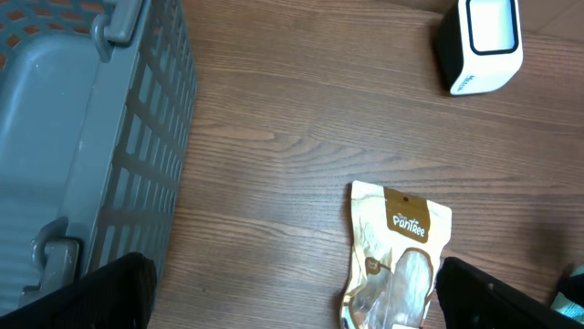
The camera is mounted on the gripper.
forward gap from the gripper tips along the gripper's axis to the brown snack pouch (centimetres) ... 23.1
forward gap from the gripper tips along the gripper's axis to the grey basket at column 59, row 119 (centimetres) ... 29.5
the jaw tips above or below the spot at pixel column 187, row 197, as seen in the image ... below
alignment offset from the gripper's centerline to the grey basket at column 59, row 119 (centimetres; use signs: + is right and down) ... (-30.3, 4.1)
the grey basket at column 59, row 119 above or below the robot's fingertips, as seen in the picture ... above
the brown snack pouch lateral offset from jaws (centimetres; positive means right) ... 13.7
